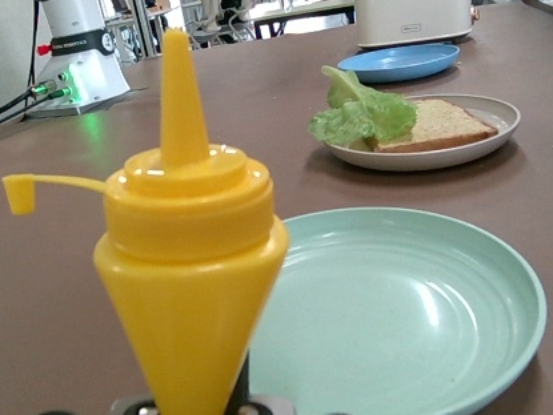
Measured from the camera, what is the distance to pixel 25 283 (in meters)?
0.40

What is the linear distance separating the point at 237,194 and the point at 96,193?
506 millimetres

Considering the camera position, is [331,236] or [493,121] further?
[493,121]

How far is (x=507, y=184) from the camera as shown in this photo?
1.435 ft

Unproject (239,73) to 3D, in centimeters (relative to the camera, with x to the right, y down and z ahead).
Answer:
(-8.3, -29.6, 112.6)

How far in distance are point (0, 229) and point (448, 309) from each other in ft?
1.45

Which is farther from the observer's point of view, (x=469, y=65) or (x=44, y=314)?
(x=469, y=65)

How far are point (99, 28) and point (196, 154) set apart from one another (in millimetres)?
1055

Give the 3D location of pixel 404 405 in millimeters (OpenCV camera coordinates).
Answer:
(56, 87, 232)

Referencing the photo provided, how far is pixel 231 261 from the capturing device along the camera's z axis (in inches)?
3.96

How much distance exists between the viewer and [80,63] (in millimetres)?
1018

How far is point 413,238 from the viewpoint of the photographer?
0.35 metres

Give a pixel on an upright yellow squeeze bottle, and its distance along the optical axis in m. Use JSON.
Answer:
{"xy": [191, 253], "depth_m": 0.099}

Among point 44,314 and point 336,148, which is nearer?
point 44,314

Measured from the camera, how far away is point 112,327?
1.096 ft

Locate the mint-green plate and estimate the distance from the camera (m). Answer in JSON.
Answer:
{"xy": [405, 318], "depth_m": 0.290}

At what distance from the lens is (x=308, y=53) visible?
4.014ft

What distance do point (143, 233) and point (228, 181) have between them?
0.02 metres

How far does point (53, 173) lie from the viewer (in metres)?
0.66
